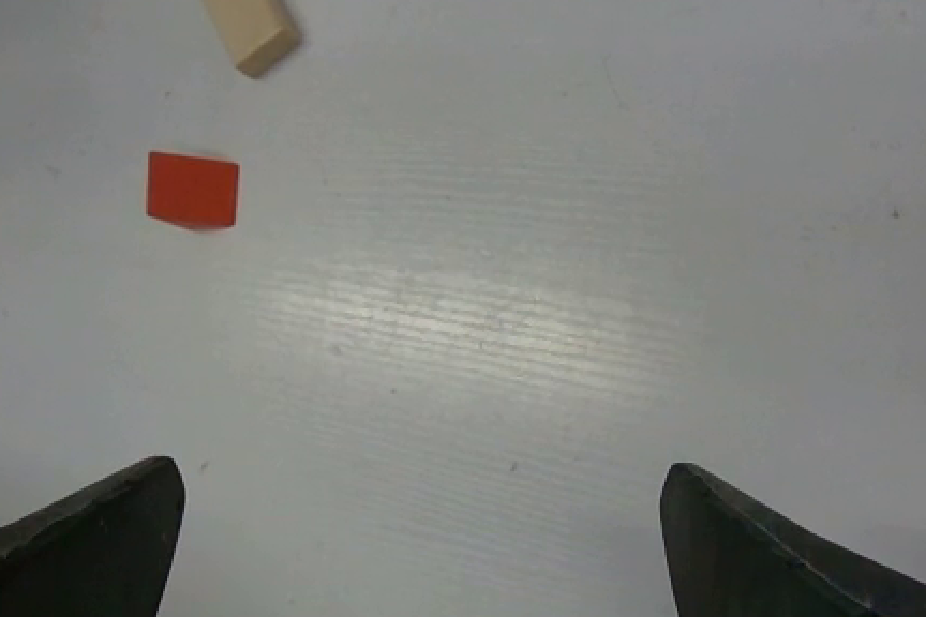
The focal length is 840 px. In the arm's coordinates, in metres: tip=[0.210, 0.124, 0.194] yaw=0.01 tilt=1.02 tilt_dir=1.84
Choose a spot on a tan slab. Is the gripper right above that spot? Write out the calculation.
Tan slab: at (245, 3)
Spot straight below the gripper: (621, 468)
Offset right in the picture ≈ -0.156 m
Offset up in the picture ≈ 0.202 m
Picture right, in the arm's axes = (cos(yaw), sin(yaw)) = (cos(0.01), sin(0.01)) = (1.000, 0.010)
Picture up, in the arm's axes = (-sin(yaw), cos(yaw)) = (-0.010, 1.000)
Move = offset right · picture right + offset up · picture up = -0.156 · (1.000, 0.010) + 0.202 · (-0.010, 1.000) = (-0.158, 0.200) m
New position = tip + move = (0.210, 0.124) + (-0.158, 0.200) = (0.052, 0.324) m
Length of the move = √((-0.158)² + 0.200²) = 0.255 m
Lined up (within 0.02 m)? 0.255 ≥ 0.02, so no
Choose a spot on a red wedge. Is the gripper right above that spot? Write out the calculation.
Red wedge: at (193, 189)
Spot straight below the gripper: (621, 468)
Offset right in the picture ≈ -0.182 m
Offset up in the picture ≈ 0.121 m
Picture right, in the arm's axes = (cos(yaw), sin(yaw)) = (cos(0.01), sin(0.01)) = (1.000, 0.010)
Picture up, in the arm's axes = (-sin(yaw), cos(yaw)) = (-0.010, 1.000)
Move = offset right · picture right + offset up · picture up = -0.182 · (1.000, 0.010) + 0.121 · (-0.010, 1.000) = (-0.183, 0.119) m
New position = tip + move = (0.210, 0.124) + (-0.183, 0.119) = (0.027, 0.243) m
Length of the move = √((-0.183)² + 0.119²) = 0.218 m
Lined up (within 0.02 m)? 0.218 ≥ 0.02, so no
